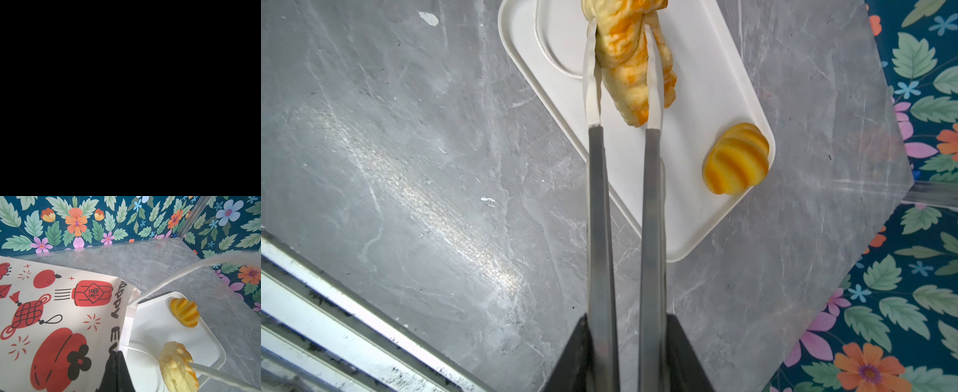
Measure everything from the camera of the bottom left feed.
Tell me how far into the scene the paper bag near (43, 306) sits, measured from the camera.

Approx. 6.5 in

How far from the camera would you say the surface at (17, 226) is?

Approx. 10.5 in

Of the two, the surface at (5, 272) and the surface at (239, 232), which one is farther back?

The surface at (239, 232)

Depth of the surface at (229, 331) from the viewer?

Approx. 15.9 in

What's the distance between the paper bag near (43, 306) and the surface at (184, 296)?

Approx. 16.1 in

